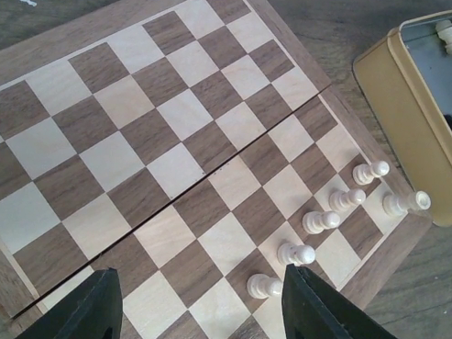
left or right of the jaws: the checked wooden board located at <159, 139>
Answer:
Left, no doubt.
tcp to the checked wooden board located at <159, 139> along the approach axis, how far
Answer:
15.5 cm from the fingertips.
